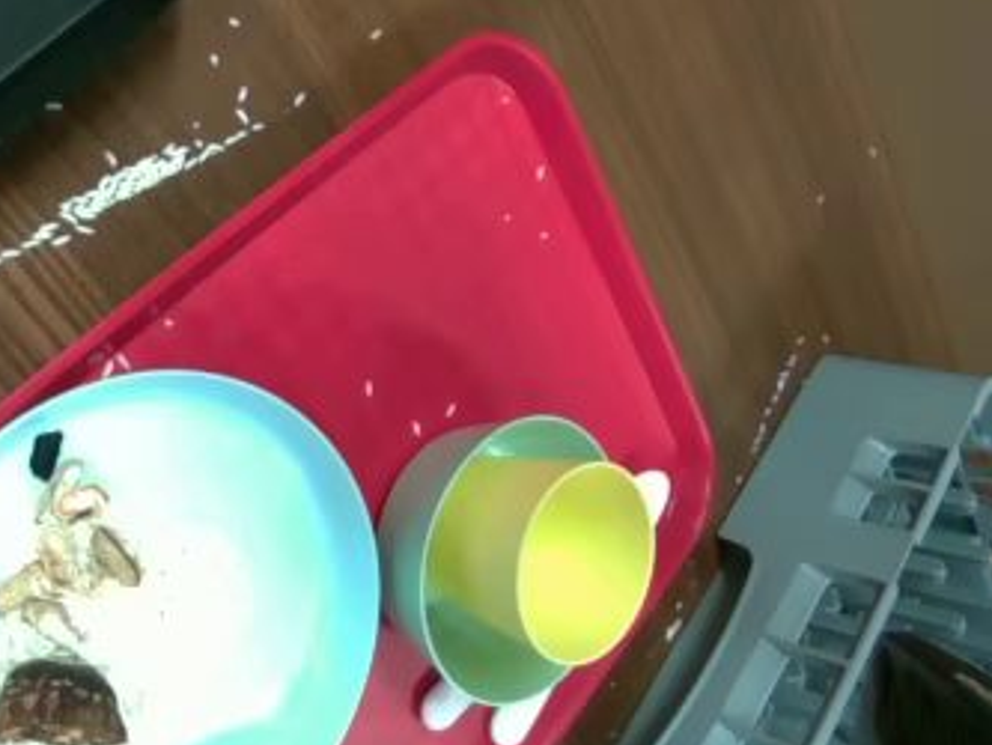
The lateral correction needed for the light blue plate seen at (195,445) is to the left.
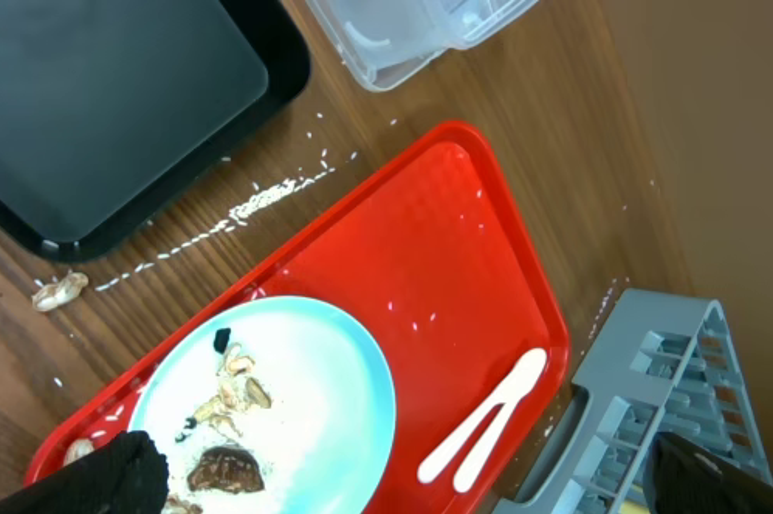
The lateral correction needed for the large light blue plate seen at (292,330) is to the left.
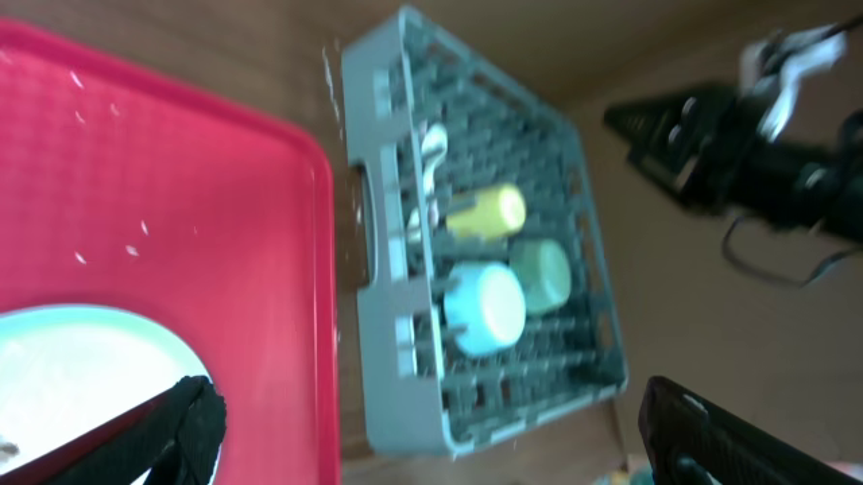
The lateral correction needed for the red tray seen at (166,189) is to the left.
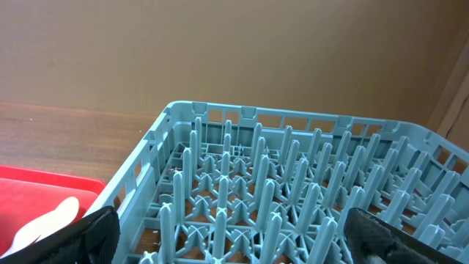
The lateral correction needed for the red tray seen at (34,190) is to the left.
